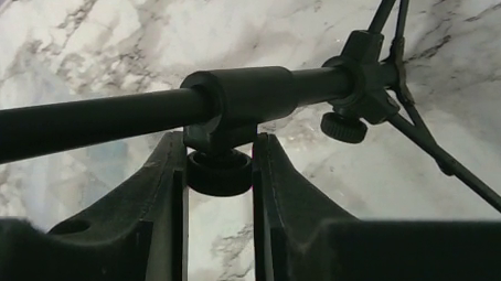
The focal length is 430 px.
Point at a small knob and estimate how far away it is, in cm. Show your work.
Location: (342, 128)
Edges: (322, 122), (365, 135)
Span in the image = √((365 − 322)² + (135 − 122)²) = 45 px
Physical span ≈ 2.1 cm
Depth = focal length × physical span / span in the image = 430 × 2.1 / 45 = 20.1 cm
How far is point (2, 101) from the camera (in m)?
0.574
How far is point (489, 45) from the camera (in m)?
0.214
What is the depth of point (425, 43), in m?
0.233
